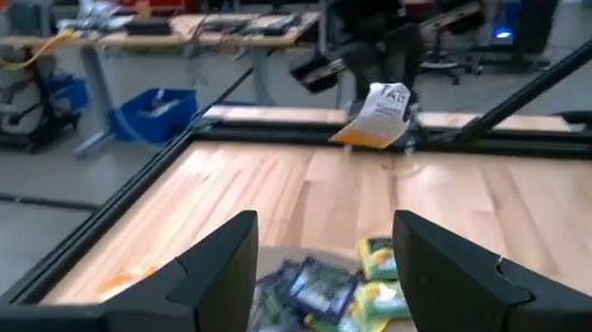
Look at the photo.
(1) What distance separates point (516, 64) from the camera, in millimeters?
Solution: 3640 mm
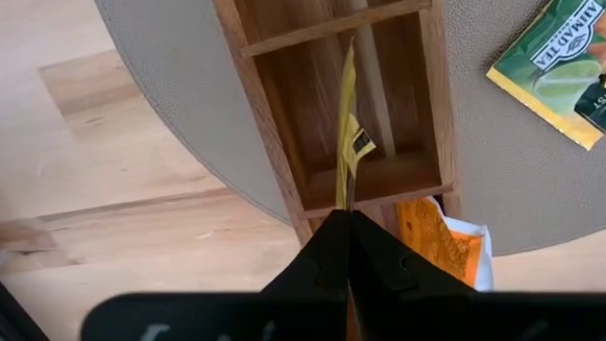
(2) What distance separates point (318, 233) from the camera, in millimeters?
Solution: 87 mm
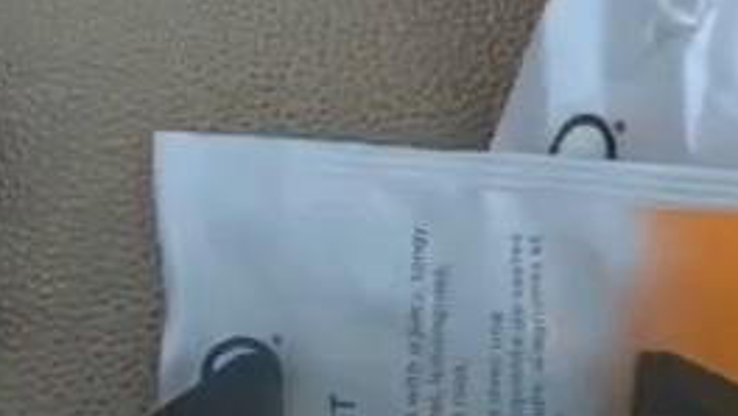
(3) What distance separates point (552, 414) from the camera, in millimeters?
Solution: 102 mm
